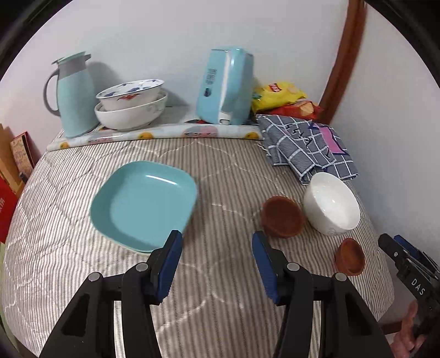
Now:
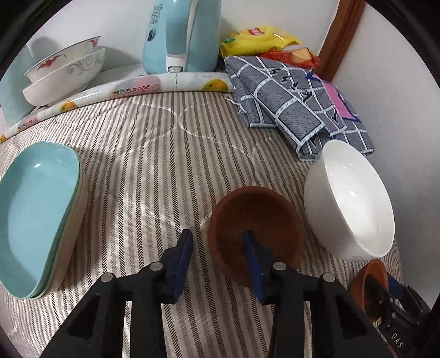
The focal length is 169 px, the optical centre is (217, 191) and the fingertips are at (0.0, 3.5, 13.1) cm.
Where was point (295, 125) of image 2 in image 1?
[299, 165]
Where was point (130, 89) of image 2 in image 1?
[197, 133]
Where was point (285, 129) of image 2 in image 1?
[293, 167]
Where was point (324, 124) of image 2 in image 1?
[315, 163]
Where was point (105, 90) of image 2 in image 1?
[178, 131]
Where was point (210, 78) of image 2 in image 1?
[248, 131]
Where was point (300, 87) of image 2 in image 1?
[304, 136]
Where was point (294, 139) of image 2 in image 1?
[298, 173]
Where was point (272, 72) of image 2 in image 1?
[287, 127]
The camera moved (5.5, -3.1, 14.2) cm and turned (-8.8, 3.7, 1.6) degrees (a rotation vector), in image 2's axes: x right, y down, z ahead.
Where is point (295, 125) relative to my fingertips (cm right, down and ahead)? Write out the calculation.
Same point in image 1: (299, 165)
Lens distortion: too large to triangulate
Depth ~ 15.1 cm
Right of the camera ~ 8.0 cm
Down from the camera ~ -6.8 cm
Offset = (right, down, depth) - fingertips = (8.0, -6.8, 15.1) - (0.0, 3.5, 13.1) = (8.0, -10.3, 2.0) cm
Between the fingers? no
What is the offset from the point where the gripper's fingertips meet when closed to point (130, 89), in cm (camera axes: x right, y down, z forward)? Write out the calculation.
Same point in image 1: (197, 133)
Lens distortion: too large to triangulate
Depth ~ 19.0 cm
Right of the camera ~ -12.7 cm
Down from the camera ~ -14.9 cm
Offset = (right, down, depth) - fingertips = (-12.7, -14.9, 19.0) - (0.0, 3.5, 13.1) = (-12.7, -18.4, 5.9) cm
Between the fingers? no
